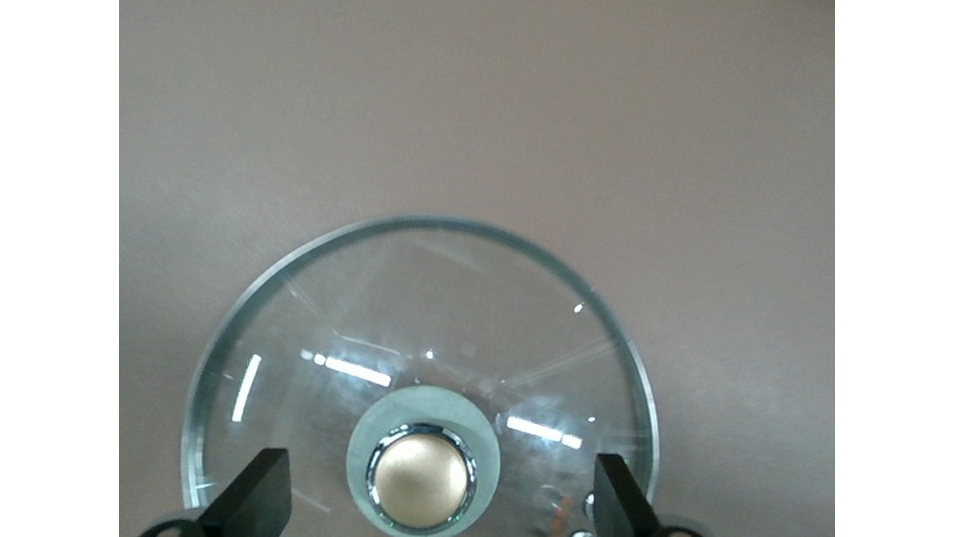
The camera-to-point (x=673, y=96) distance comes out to 0.298 m.
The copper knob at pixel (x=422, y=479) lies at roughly 0.203 m from the camera.
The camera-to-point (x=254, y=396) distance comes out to 0.265 m.
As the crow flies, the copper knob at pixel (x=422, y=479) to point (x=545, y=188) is 0.165 m.
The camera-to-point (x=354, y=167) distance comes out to 0.283 m.
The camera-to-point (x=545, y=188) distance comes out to 0.288 m.
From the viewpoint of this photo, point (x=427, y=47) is 0.293 m away.
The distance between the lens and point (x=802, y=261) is 0.291 m.
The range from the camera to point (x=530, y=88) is 0.294 m.
